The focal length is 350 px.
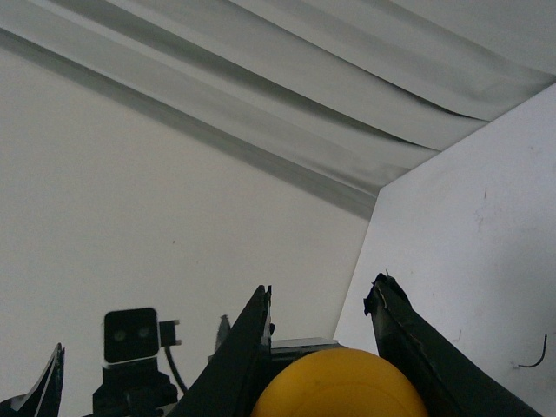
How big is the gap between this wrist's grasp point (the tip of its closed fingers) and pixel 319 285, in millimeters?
747

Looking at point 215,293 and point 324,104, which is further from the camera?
point 215,293

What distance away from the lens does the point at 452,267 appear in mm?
504

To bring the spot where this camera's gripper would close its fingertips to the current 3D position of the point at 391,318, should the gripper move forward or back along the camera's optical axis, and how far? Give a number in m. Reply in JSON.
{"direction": "back", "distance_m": 0.019}

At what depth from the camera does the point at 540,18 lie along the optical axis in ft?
1.20

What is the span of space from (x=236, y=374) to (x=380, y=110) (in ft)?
1.93

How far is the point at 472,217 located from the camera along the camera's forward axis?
0.50m

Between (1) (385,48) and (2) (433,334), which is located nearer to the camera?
(2) (433,334)

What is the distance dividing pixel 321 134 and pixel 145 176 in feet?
1.35

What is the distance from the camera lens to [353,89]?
0.56 m

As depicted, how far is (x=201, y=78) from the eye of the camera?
2.173 feet

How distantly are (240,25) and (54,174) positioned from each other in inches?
21.35

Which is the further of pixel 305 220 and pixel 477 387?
pixel 305 220

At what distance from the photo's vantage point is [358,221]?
87.8 centimetres

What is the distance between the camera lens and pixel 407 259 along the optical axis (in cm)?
63.0

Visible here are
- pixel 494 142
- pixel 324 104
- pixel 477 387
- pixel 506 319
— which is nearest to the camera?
pixel 477 387

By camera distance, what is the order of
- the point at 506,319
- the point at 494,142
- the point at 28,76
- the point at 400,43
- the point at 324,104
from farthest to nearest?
the point at 28,76 > the point at 324,104 > the point at 494,142 > the point at 400,43 > the point at 506,319

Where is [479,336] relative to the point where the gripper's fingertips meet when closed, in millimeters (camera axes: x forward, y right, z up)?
(305, 229, -124)

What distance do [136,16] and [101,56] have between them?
19.7 centimetres

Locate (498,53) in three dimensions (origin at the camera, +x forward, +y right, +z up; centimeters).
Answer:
(42.0, 26.9, 19.5)

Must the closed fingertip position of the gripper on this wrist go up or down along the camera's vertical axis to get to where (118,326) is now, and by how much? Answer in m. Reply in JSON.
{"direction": "down", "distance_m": 0.055}

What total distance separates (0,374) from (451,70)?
3.145 ft

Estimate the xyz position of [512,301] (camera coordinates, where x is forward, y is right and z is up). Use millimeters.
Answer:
(381, 260, -98)

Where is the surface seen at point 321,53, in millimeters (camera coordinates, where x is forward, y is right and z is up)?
(507, 62, 235)

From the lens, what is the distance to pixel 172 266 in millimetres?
773

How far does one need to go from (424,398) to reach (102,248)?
0.80 m

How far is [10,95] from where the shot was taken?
2.509ft
